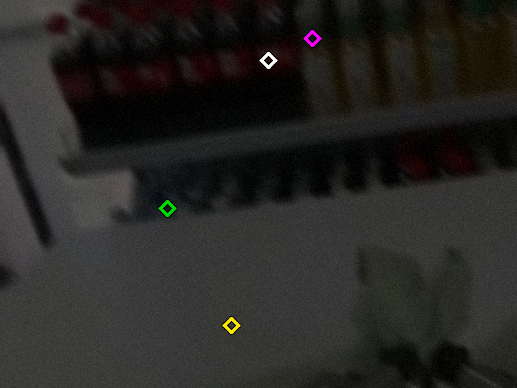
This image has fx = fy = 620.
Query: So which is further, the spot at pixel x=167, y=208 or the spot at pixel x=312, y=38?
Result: spot at pixel x=167, y=208
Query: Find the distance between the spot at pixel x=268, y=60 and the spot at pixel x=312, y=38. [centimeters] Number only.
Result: 8.3
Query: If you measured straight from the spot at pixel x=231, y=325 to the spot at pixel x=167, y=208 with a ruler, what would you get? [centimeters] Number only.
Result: 91.9
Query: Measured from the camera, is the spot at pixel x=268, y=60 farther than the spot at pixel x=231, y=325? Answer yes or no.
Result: yes
